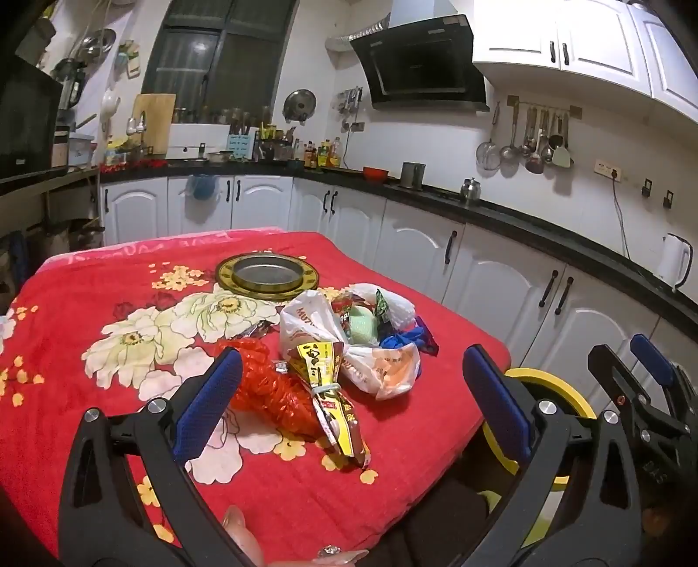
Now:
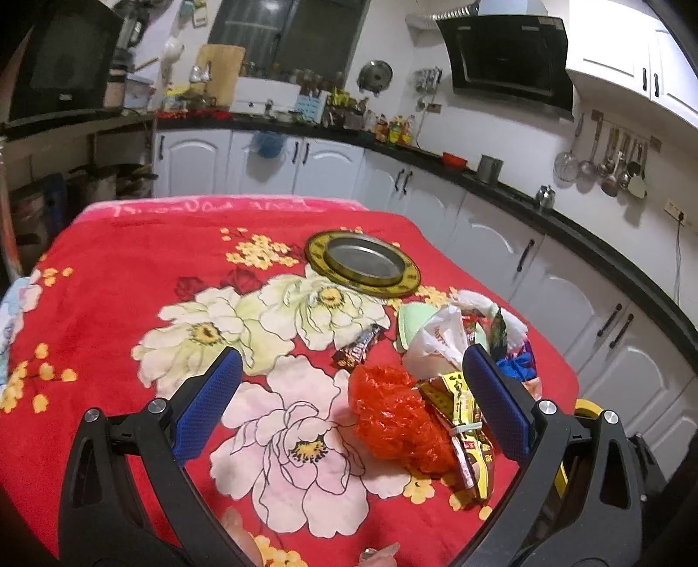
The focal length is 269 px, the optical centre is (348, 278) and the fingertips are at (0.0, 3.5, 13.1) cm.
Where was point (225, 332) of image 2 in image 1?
[145, 336]
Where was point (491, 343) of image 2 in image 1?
[376, 322]
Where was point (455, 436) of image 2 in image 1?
[314, 398]
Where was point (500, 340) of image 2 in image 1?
[381, 317]
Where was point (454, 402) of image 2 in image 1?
[308, 367]
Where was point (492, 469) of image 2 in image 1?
[356, 428]
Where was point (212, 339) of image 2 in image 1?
[134, 341]
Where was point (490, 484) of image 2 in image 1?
[355, 443]
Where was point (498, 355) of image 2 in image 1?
[385, 332]
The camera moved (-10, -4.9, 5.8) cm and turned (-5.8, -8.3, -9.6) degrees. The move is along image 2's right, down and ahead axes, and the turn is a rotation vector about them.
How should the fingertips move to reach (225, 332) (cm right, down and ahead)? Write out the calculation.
Match in image 1: (145, 336)
Lens distortion: large, but it has little effect on this depth
With the camera's turn undone = (145, 336) rotated by (5.8, 8.3, 9.6) degrees = (198, 276)
Shift in y = 276 - 332 = -56 px
Pixels from centre = 276 - 278 = -2 px
Depth = (focal length × move down - pixels from centre × move ahead) / shift = (269 × (-4.9) - (-2) × 5.8) / (-56) = (-1318.1 - (-11.6)) / (-56) = -1306.5 / (-56) = 23.3 cm
Right of the camera ≈ -11.7 cm
Down from the camera ≈ 5.2 cm
From the fingertips = (right, down, depth) - fingertips = (-11.7, 5.2, 23.3) - (0.0, 3.5, 13.1) = (-11.7, 1.7, 10.2) cm
Between the fingers? no
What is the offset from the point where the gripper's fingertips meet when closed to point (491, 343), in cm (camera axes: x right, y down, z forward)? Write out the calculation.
Match in image 1: (376, 322)
Lens distortion: too large to triangulate
Depth ≈ 30.0 cm
Right of the camera ≈ 18.2 cm
Down from the camera ≈ 8.3 cm
From the fingertips = (right, down, depth) - fingertips = (18.2, 8.3, 30.0) - (0.0, 3.5, 13.1) = (18.2, 4.8, 16.9) cm
Between the fingers? no
